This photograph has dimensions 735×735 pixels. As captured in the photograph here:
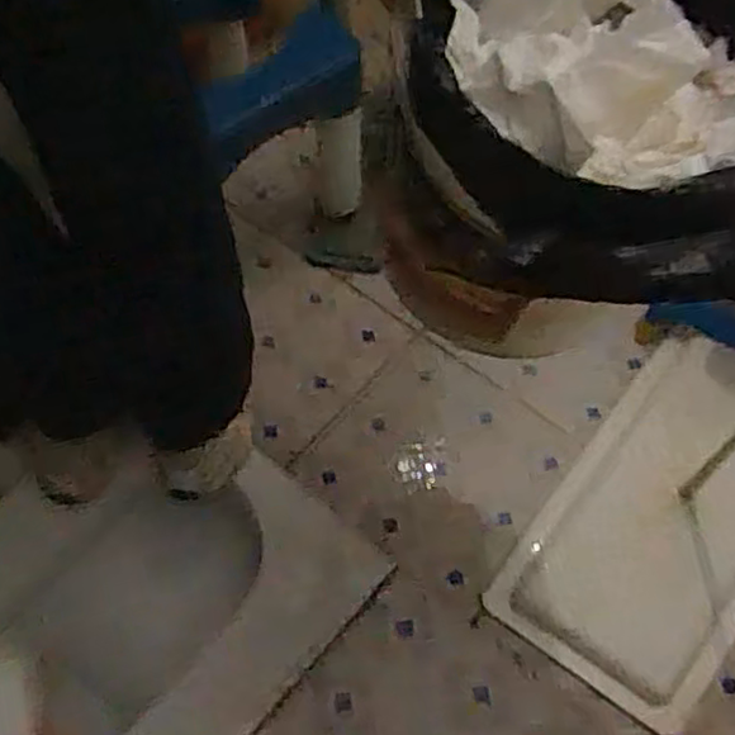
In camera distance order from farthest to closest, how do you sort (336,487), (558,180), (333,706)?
(336,487), (333,706), (558,180)

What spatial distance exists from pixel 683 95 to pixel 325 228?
71.7cm

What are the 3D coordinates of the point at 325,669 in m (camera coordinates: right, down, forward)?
(-0.048, 0.324, 0.857)

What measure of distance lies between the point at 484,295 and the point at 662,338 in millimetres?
597

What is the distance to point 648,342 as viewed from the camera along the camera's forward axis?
1.14m

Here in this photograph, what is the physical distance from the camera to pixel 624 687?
0.92 metres

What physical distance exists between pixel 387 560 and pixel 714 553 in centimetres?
37.6

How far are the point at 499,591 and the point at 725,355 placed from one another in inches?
16.91

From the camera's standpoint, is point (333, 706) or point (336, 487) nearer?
point (333, 706)

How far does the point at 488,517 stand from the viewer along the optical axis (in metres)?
1.03

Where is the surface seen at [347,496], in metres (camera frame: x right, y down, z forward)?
(-0.029, 0.164, 1.023)

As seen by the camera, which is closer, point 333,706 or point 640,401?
point 333,706

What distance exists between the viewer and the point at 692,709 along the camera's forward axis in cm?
90.3

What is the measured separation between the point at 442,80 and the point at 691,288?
17.7 cm

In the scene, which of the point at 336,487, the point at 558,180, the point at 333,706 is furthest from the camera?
the point at 336,487

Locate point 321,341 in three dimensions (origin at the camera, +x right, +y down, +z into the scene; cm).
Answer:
(-6.9, -3.2, 114.0)

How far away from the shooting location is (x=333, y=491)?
102.3 cm

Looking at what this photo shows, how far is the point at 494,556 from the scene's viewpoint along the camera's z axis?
100.2 centimetres

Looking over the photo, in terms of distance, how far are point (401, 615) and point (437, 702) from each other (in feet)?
0.32

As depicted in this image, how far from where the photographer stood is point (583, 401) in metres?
1.11

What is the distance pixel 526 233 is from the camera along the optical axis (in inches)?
18.31

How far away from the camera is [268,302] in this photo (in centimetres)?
115.9
